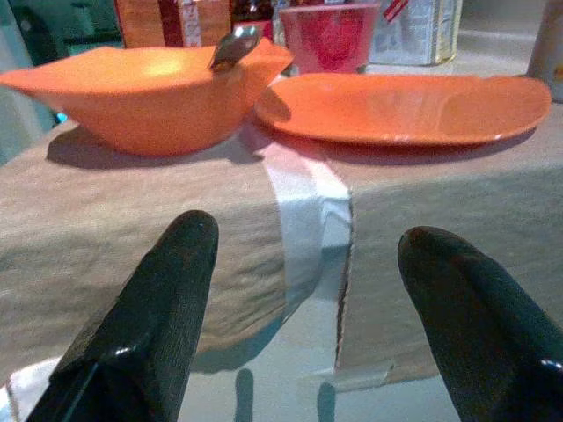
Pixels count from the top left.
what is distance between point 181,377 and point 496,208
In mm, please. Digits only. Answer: 210
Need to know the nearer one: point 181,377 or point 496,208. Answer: point 181,377
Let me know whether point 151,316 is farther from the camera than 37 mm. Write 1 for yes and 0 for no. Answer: 1
